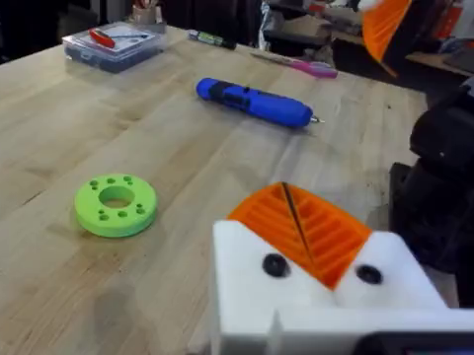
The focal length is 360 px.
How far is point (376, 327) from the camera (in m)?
0.08
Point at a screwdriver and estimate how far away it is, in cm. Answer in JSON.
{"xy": [255, 102], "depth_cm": 60.8}
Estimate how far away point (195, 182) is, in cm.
46.4
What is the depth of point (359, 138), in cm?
61.7
